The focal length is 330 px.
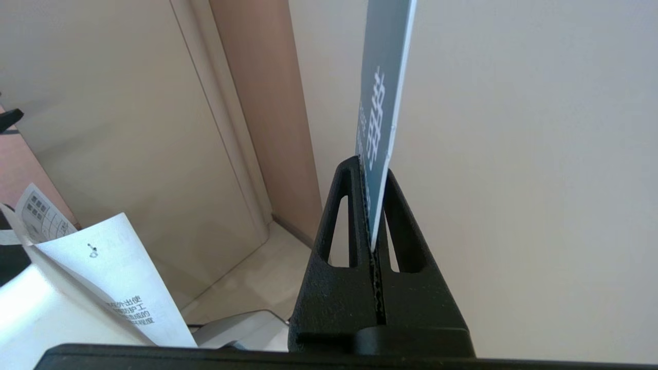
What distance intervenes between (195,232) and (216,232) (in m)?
0.067

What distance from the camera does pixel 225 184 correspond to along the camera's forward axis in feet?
2.867

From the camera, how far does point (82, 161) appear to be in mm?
592

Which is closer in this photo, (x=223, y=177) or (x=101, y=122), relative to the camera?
(x=101, y=122)

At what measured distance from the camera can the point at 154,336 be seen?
8.90 inches

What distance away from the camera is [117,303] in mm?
212

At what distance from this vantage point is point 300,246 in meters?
1.050

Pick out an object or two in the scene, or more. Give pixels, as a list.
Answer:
- sign (382, 98)

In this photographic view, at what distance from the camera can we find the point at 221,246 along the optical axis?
94.8cm

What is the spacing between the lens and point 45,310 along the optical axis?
0.169 meters

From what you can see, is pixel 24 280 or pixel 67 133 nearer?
pixel 24 280

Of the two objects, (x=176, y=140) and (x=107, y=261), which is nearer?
(x=107, y=261)

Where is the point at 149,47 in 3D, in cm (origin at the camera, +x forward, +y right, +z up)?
(60.0, -32.1, 24.3)

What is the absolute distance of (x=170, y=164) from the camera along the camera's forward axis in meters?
0.728

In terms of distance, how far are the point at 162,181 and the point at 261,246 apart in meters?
0.425

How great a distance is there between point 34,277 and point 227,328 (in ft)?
1.704

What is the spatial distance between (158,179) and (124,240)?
569mm

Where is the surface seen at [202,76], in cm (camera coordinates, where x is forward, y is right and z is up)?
(70.4, -26.6, 22.4)
